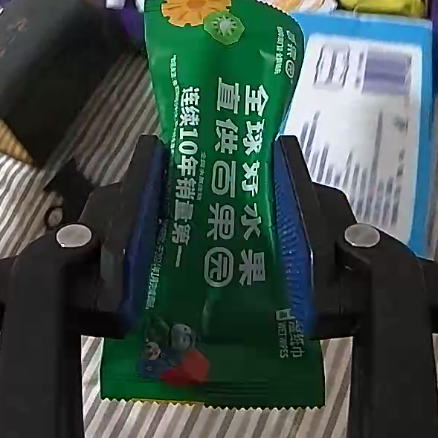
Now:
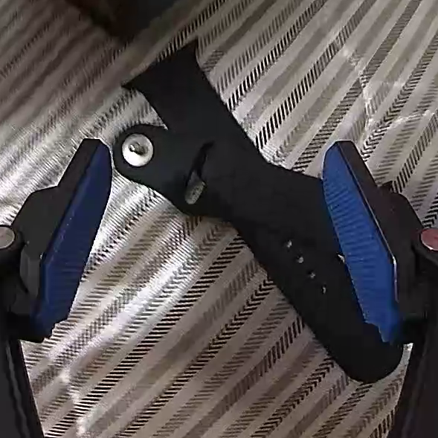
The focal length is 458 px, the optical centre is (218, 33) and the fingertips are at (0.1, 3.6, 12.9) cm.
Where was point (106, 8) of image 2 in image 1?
[22, 150]
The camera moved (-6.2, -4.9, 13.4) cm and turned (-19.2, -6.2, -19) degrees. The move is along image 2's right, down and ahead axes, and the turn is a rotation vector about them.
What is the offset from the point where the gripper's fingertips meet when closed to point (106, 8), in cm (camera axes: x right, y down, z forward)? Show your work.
In image 1: (22, 150)
Lens distortion: too large to triangulate
Depth ≈ 15.4 cm
Right of the camera = (x - centre x) × depth / focal length = (106 - 218) × 15.4 / 458 = -3.8 cm
Down from the camera = (y - centre y) × depth / focal length = (8 - 33) × 15.4 / 458 = -0.8 cm
Offset = (right, down, depth) - fingertips = (-3.8, -0.8, 15.4) - (0.1, 3.6, 12.9) = (-3.9, -4.4, 2.5) cm
Between the fingers? no
